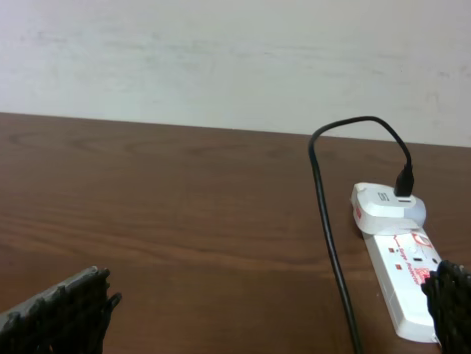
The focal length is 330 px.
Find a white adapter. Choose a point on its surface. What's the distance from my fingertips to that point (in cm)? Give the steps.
Where the fingertips would meet: at (260, 297), depth ~ 9.5 cm
White adapter: at (389, 215), depth ~ 32.9 cm
Forward = object depth - fingertip depth = 32.9 - 9.5 = 23.4 cm
Right of the fingertips ~ 13.1 cm
Down from the fingertips ~ 0.3 cm
Total distance = sqrt(forward**2 + right**2 + down**2) = sqrt(23.4**2 + 13.1**2 + 0.3**2) = 26.8 cm
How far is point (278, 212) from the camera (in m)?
0.393
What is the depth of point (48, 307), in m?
0.072
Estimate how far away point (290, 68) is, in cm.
54.9
